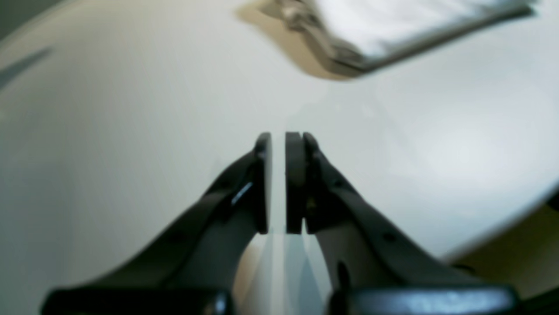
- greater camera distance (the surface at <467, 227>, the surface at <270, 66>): the surface at <270, 66>
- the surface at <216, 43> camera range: 31.2 centimetres
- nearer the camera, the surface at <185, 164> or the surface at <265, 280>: the surface at <265, 280>
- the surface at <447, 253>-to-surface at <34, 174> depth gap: 9.9 centimetres
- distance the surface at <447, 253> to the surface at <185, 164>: 20.1 centimetres
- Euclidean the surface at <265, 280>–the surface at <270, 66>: 21.0 centimetres
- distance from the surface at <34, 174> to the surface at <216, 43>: 24.7 centimetres
